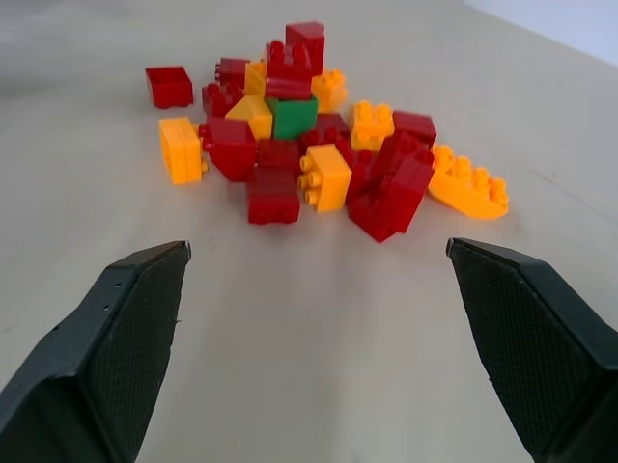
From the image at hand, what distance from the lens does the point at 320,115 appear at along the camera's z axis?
1.007ft

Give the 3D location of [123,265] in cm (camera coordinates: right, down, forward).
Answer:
(-3.6, 0.7, 7.5)

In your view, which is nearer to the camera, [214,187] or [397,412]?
[397,412]

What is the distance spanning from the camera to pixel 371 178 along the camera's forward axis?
250 mm

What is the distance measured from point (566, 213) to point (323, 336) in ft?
0.682

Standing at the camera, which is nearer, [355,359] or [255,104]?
[355,359]

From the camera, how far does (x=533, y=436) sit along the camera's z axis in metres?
0.068

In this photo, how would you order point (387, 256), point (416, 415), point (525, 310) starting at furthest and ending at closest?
point (387, 256), point (416, 415), point (525, 310)

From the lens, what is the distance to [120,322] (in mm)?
64

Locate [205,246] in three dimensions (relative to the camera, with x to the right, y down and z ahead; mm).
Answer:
(-57, 9, 221)

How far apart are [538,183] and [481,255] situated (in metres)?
0.255

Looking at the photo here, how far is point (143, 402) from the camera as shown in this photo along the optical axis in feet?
0.233

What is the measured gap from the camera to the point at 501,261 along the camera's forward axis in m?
0.079

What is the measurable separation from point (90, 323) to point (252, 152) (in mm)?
193

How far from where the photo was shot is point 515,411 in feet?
0.240

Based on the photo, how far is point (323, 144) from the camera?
26.9cm

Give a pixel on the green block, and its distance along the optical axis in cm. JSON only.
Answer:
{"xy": [293, 117], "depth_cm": 26.9}
